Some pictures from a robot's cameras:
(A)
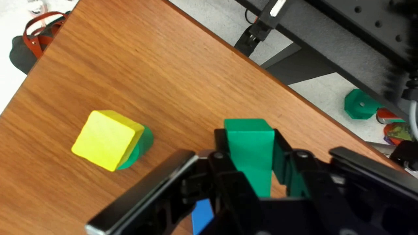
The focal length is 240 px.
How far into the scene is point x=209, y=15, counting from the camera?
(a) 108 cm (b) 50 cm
(a)
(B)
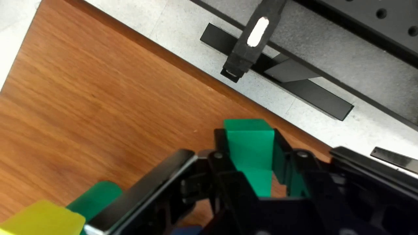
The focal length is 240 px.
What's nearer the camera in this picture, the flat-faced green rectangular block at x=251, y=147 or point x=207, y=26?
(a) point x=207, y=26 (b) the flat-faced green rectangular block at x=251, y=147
(b)
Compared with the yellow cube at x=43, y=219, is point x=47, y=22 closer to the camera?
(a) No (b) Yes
(a)
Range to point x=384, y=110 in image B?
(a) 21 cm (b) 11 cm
(a)
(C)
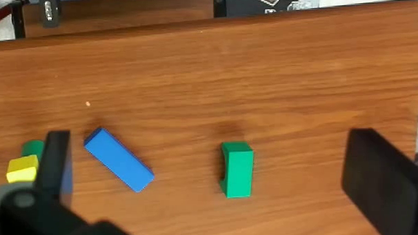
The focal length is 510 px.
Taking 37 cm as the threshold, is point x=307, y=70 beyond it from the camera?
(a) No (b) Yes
(b)
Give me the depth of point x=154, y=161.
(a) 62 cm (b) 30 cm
(a)
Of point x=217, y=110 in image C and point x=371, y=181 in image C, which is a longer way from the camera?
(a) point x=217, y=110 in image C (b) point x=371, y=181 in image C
(a)
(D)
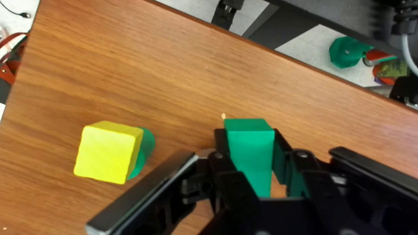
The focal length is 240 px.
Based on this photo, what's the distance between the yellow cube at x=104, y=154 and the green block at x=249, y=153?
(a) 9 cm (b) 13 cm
(a)
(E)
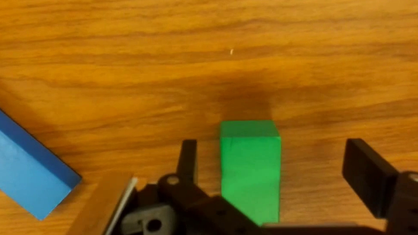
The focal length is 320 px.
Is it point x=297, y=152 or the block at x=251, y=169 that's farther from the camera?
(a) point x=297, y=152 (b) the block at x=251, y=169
(a)
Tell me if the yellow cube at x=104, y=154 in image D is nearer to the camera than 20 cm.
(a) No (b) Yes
(b)
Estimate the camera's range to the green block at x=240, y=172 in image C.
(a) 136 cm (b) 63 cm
(b)
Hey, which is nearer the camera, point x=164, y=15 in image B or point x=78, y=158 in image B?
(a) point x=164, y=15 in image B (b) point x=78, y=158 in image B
(b)
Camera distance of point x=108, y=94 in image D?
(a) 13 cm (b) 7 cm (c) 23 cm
(c)
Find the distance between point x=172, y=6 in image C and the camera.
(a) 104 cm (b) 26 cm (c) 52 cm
(a)
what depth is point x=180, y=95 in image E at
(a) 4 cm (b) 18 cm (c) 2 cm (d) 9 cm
(b)
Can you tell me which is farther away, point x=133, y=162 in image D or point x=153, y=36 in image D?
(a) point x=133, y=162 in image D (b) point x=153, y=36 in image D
(b)
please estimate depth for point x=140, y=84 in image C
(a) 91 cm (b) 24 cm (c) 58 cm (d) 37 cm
(c)
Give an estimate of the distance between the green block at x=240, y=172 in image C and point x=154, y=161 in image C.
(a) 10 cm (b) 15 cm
(a)
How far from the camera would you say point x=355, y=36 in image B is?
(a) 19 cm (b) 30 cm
(a)
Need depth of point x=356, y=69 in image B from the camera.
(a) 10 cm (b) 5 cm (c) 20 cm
(c)
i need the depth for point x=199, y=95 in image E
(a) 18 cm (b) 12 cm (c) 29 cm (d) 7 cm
(a)
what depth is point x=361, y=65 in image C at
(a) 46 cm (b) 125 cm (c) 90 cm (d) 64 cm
(d)
